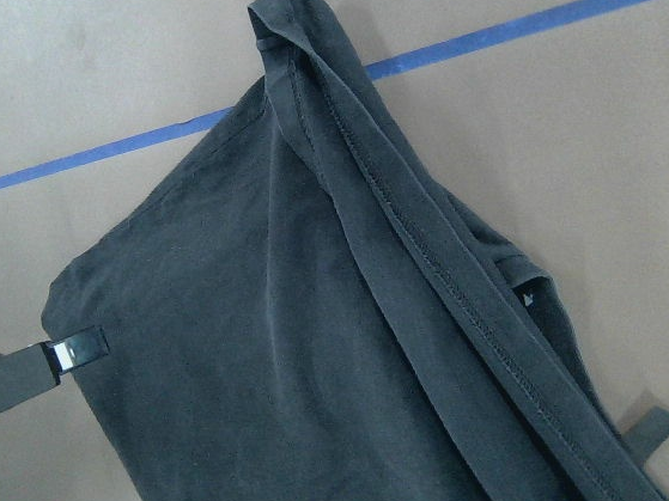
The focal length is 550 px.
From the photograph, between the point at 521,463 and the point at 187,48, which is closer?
the point at 521,463

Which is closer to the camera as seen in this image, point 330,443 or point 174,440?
point 330,443

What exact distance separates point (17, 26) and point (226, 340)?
307mm

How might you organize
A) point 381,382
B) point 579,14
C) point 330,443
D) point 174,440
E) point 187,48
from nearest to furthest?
point 579,14
point 381,382
point 330,443
point 187,48
point 174,440

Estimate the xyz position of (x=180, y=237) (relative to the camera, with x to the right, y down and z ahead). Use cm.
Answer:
(-10.7, -0.9, 37.9)

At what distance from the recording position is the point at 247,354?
0.366 m

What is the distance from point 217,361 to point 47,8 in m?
0.301

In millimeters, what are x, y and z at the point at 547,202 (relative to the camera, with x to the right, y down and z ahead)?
(113, -25, 297)

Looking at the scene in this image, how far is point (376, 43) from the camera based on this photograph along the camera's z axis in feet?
1.058

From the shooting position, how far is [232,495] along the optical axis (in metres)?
0.385

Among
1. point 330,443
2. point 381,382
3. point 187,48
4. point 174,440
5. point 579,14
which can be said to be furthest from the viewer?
point 174,440

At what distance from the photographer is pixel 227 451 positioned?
0.383 metres

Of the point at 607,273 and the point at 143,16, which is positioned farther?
the point at 143,16

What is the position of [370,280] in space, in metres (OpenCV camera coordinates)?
(0.020, 0.017, 0.315)

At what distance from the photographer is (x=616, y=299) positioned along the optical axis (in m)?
0.289

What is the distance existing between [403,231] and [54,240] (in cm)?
29.9

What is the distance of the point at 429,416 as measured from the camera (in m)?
0.314

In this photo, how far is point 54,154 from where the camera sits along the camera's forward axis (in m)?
0.431

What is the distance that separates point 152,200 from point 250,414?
0.163m

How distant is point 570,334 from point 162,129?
0.292 meters

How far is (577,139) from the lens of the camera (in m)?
0.289

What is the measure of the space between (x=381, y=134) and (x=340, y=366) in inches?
5.48

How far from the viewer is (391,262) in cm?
31.1
